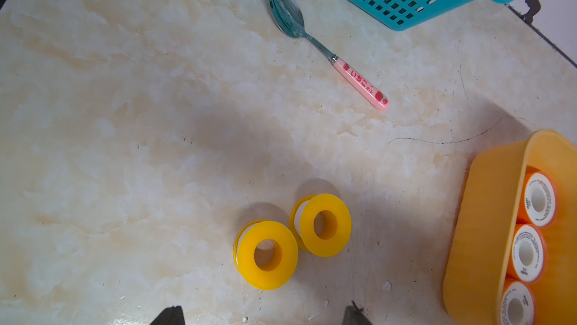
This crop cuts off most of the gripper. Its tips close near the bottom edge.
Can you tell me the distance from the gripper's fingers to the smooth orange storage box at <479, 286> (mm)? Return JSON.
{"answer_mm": 281}
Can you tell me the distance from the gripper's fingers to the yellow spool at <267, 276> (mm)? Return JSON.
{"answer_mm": 118}
